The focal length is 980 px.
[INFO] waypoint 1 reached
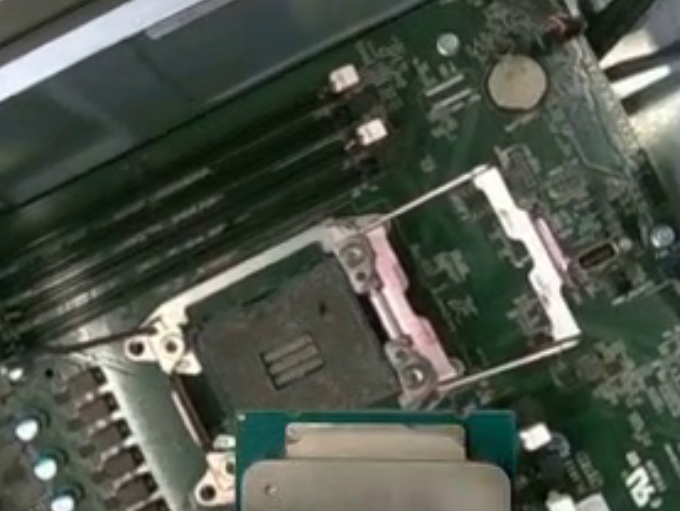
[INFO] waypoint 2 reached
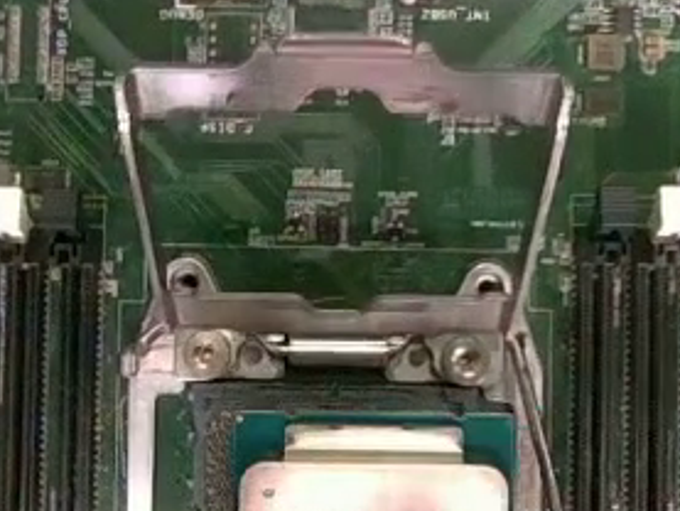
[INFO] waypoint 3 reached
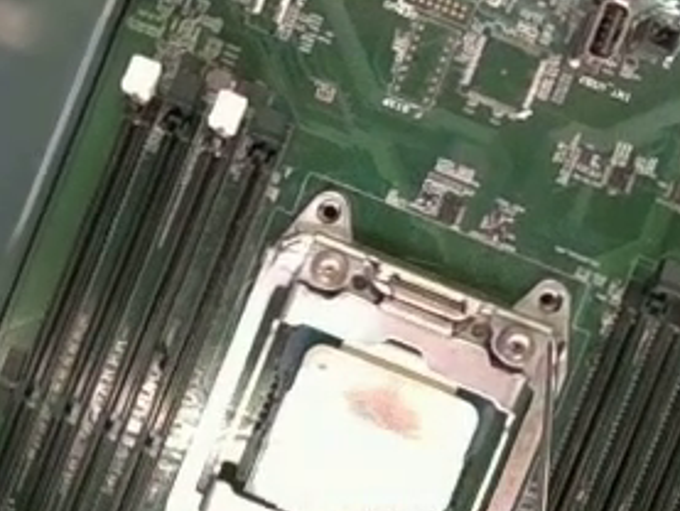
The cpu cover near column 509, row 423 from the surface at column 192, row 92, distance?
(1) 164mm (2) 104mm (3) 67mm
(2)
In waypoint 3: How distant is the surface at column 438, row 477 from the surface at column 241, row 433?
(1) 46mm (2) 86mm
(1)
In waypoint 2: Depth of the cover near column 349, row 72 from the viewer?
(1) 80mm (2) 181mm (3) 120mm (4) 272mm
(2)
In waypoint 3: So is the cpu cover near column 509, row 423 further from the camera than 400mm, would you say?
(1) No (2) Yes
(1)
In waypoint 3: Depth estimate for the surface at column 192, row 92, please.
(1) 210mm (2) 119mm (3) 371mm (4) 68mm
(1)
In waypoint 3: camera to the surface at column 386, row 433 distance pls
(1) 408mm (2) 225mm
(2)
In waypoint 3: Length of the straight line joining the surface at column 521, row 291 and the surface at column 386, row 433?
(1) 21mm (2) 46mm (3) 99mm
(2)
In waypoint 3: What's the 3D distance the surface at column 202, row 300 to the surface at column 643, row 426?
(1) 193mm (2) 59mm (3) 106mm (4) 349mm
(3)
